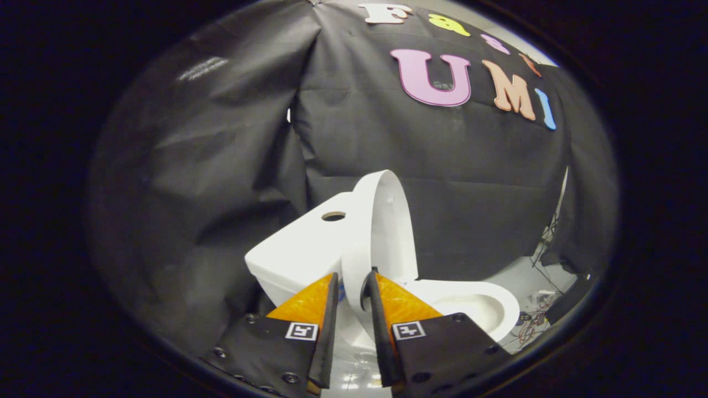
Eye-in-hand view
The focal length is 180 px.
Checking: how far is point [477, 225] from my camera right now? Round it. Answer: About 0.65 metres
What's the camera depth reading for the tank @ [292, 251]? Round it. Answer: About 0.21 metres
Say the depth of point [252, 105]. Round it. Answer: About 0.31 metres
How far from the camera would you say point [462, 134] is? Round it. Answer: About 0.53 metres
